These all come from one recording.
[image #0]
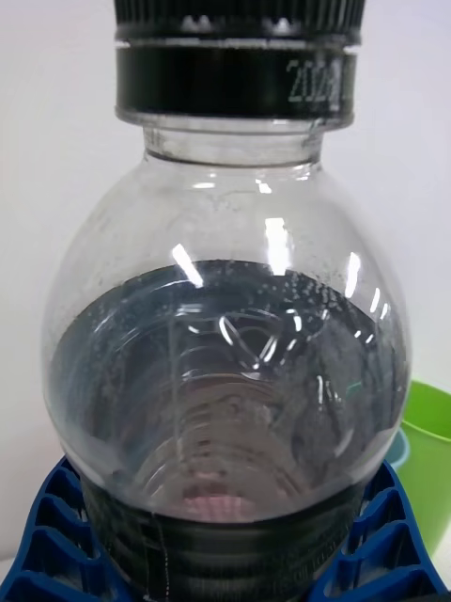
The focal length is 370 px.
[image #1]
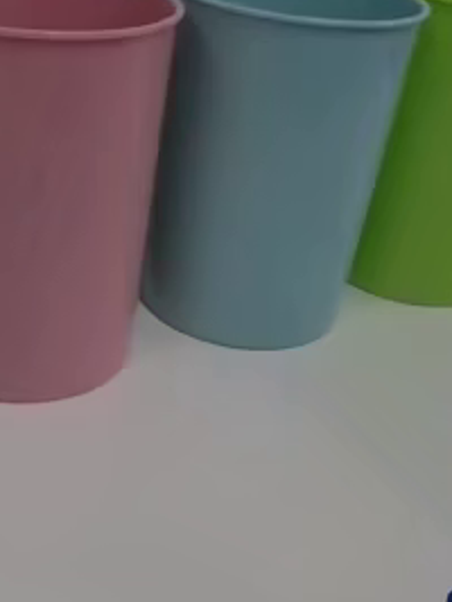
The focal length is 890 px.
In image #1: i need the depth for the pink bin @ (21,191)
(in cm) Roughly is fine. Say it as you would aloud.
forty-seven centimetres
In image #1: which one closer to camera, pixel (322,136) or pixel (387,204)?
pixel (322,136)
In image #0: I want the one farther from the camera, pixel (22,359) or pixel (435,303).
pixel (435,303)
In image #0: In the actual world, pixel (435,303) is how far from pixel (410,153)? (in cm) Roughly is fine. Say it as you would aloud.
twenty-three centimetres
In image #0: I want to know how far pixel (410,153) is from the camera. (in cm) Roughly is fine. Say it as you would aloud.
forty-four centimetres
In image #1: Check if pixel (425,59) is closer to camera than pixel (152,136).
no
